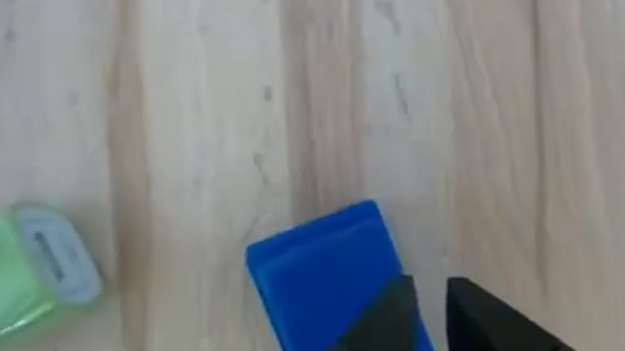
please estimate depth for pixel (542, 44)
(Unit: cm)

14.3 cm

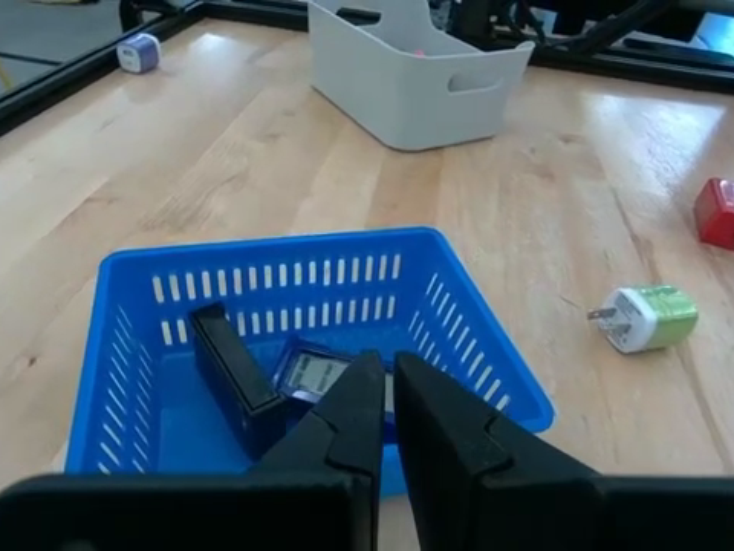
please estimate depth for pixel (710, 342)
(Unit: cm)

29.4 cm

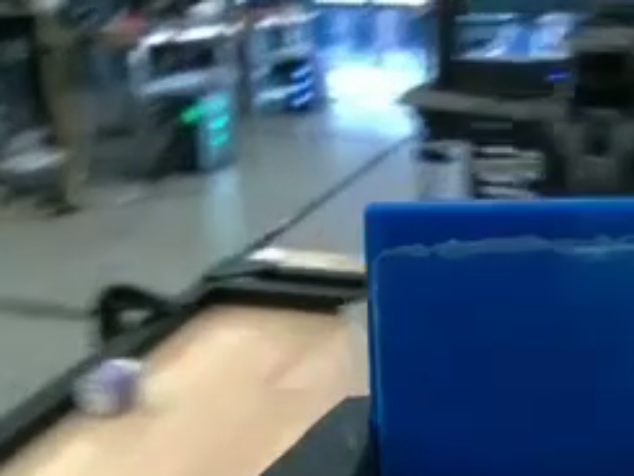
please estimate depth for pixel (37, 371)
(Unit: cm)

267.2 cm

